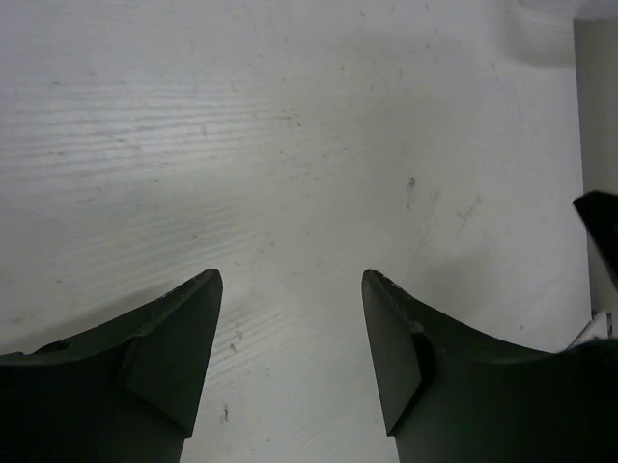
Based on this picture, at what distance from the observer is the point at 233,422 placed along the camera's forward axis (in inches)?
7.72

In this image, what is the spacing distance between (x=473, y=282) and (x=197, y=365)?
293 mm

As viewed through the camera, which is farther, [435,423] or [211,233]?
[211,233]

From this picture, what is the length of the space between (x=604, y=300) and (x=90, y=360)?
709 mm

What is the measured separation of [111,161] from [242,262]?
78mm

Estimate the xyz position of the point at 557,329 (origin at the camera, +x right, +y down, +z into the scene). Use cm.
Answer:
(32.7, 11.8, 47.5)

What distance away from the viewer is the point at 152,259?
0.168 metres

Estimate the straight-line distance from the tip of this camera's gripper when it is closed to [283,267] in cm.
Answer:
6.3

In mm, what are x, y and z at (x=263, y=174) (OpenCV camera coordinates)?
(-21, -34, 202)

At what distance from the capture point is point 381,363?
11.6 centimetres

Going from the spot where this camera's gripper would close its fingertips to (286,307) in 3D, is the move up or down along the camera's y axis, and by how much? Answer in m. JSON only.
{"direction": "down", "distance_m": 0.023}

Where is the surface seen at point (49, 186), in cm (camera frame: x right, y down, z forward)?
(-9.7, -1.9, 14.4)

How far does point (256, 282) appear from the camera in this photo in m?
0.202

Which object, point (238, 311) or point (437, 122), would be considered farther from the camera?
point (437, 122)

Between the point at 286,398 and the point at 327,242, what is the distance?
0.095 metres

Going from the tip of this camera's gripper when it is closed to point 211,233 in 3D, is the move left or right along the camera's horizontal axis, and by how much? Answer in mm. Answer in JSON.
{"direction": "left", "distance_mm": 39}

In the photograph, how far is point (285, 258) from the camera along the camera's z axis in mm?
213

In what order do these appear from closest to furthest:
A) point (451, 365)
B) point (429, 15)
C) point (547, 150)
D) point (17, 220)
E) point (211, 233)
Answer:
point (451, 365)
point (17, 220)
point (211, 233)
point (429, 15)
point (547, 150)

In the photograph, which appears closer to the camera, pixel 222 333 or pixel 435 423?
pixel 435 423

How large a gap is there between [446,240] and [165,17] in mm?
254

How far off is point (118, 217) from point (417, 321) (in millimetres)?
130

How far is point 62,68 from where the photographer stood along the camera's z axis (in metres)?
0.145

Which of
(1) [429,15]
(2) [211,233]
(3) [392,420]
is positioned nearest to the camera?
(3) [392,420]

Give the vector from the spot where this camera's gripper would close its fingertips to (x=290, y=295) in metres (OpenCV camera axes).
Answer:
(-0.002, 0.017, 0.066)

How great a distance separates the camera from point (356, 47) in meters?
0.242

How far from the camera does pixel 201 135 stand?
0.180 metres

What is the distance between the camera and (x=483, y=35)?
339mm
